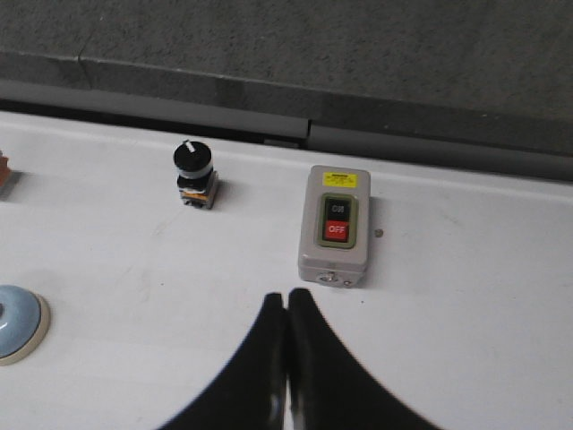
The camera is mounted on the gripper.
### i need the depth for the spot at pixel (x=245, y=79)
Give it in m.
0.411

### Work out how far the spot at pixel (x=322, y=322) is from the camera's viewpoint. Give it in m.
0.094

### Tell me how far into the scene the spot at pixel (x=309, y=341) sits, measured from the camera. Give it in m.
0.086

